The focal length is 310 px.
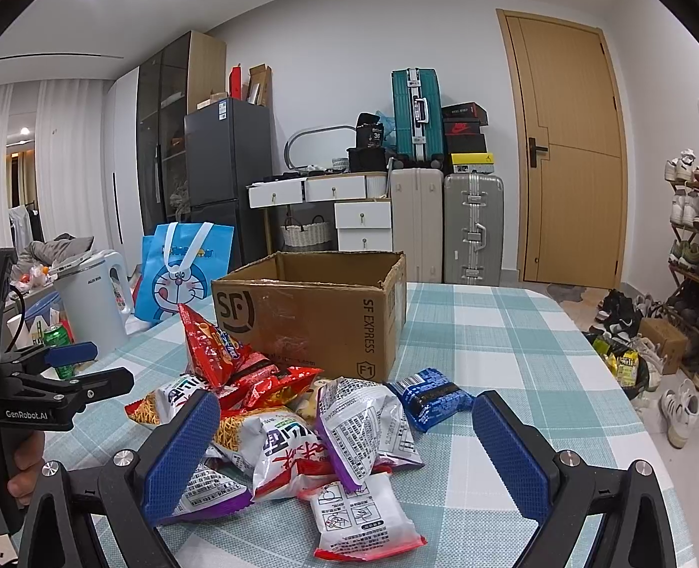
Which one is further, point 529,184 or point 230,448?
point 529,184

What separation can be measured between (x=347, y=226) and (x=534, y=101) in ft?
6.274

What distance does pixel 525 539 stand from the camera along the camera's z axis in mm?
132

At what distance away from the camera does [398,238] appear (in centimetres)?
205.8

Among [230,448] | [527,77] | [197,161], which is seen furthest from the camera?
[197,161]

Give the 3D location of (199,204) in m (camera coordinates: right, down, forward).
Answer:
(-1.340, -0.737, 2.462)

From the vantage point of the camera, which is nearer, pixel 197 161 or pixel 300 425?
pixel 300 425

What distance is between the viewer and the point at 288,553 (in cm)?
14.6

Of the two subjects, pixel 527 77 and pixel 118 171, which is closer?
pixel 527 77

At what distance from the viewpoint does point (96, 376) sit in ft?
0.380

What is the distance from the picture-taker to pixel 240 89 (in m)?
2.416

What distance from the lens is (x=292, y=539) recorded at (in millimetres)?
158

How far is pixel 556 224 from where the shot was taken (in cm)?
209.1

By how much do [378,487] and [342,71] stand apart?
2.890m

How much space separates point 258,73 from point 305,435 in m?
3.201

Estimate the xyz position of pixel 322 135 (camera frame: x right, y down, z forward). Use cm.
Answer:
(-23.2, -129.6, 244.2)

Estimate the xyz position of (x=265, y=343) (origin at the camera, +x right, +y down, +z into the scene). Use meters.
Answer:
(-0.103, 0.073, 0.364)

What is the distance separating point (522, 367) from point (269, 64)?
322.2 centimetres

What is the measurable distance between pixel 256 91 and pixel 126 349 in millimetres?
2822

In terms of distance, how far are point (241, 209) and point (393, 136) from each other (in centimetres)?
133.0

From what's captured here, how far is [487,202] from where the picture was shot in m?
1.776

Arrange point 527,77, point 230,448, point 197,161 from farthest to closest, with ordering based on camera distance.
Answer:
1. point 197,161
2. point 527,77
3. point 230,448

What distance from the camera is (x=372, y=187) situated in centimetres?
204.7
